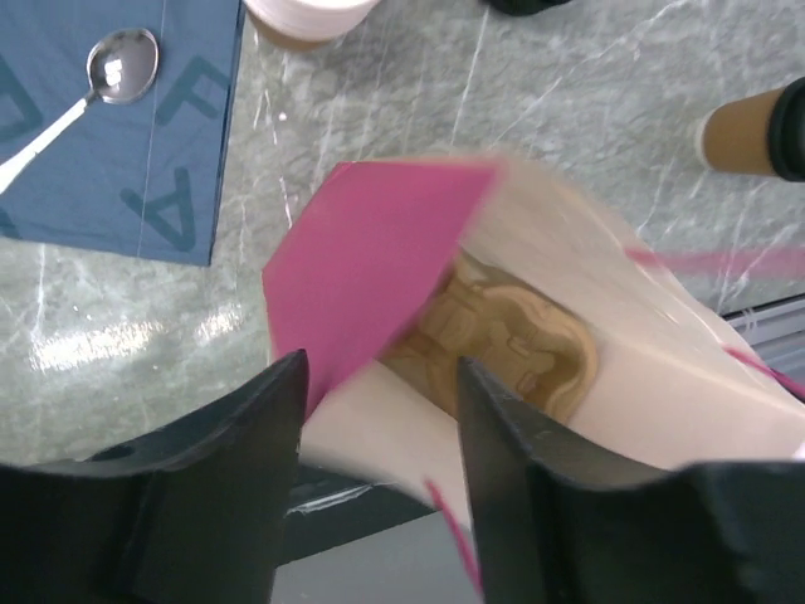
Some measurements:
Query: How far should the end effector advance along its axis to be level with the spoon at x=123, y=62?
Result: I'd say 24.5 centimeters.
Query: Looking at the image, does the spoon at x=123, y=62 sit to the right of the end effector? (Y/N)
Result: N
